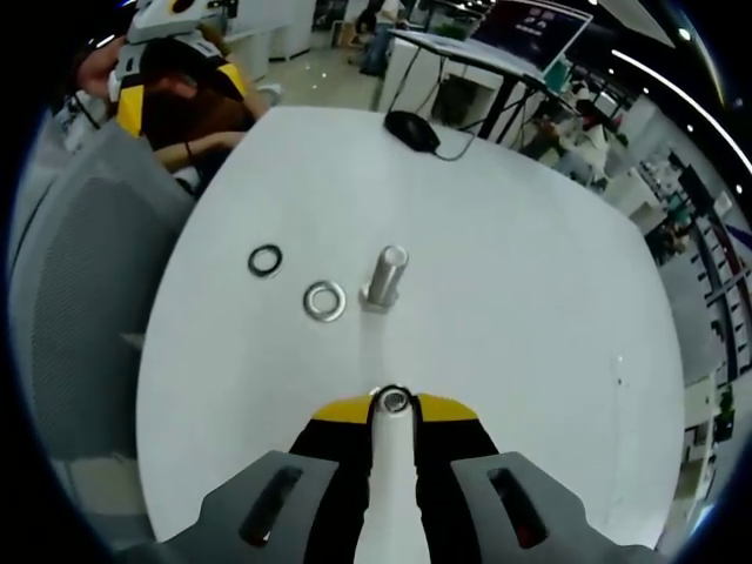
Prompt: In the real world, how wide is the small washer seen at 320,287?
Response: About 36 millimeters, judging by the image.

